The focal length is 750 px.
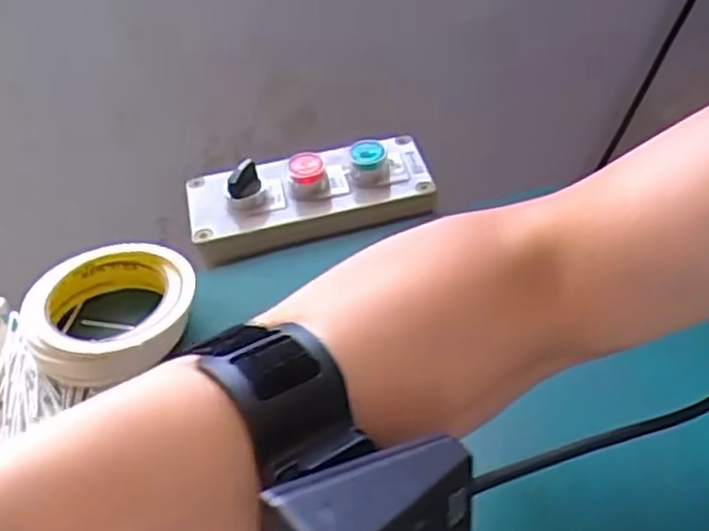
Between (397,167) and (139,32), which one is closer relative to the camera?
(397,167)

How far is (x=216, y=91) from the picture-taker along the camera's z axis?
999mm

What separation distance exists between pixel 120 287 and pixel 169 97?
1.761 feet

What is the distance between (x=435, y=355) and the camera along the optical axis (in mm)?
263

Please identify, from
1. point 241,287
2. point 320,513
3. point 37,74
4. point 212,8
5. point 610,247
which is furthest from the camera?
point 37,74

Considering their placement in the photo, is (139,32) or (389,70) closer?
(139,32)

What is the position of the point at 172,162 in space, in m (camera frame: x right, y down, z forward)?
(-0.267, -0.151, 1.122)

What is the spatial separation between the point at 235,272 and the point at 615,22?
103.0cm

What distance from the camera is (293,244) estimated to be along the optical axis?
21.08 inches

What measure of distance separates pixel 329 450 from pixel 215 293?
298 mm

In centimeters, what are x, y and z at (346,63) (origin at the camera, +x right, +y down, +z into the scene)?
(-1.1, -28.0, 104.9)

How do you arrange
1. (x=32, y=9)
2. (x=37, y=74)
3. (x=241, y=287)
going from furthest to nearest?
(x=37, y=74) > (x=32, y=9) > (x=241, y=287)

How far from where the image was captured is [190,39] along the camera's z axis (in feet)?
2.710

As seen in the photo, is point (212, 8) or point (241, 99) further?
point (241, 99)

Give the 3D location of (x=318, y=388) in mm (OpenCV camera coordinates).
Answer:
(-11, 37, 229)

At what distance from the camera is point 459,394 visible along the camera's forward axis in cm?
27.0

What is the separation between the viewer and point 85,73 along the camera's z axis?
2.992 ft

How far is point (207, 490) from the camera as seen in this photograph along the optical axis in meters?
0.212

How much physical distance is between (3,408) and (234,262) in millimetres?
169

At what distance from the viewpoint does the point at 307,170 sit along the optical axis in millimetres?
539

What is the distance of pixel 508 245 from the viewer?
0.278 m

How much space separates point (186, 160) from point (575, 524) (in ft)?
3.005

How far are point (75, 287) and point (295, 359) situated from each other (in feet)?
1.015
